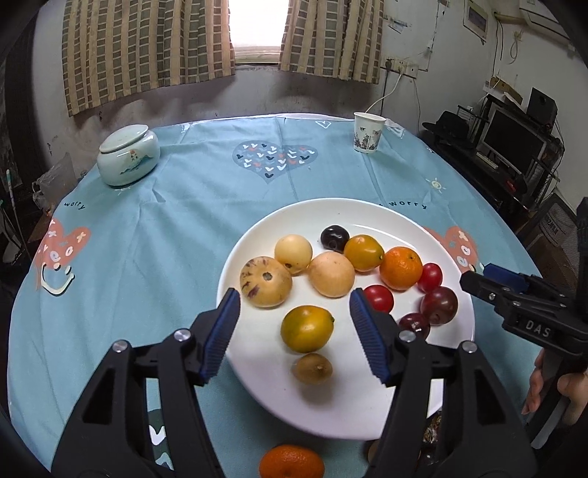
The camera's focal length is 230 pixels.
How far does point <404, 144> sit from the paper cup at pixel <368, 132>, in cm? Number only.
16.1
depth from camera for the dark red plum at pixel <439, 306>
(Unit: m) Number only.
0.172
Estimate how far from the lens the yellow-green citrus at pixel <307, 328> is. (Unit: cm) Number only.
15.5
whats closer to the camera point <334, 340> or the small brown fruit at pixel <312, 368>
small brown fruit at pixel <312, 368>
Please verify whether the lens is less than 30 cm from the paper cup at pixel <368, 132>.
No
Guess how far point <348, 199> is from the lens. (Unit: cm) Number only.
27.4
